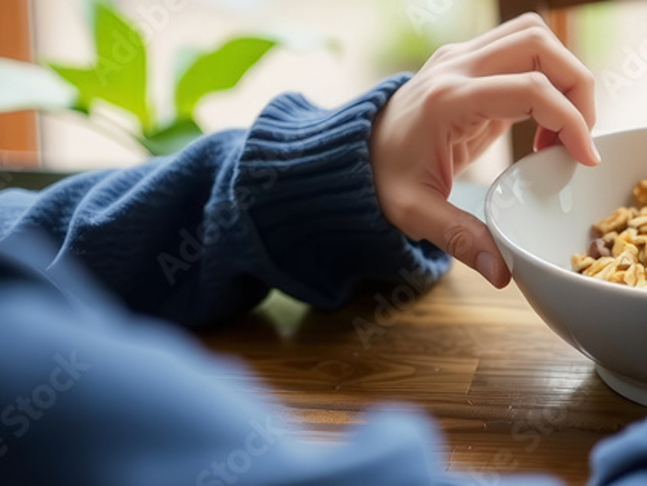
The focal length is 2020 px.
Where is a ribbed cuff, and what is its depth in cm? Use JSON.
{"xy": [326, 197], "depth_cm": 95.7}
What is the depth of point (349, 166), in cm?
95.3
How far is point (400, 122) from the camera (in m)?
0.955
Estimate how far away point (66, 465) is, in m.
0.667
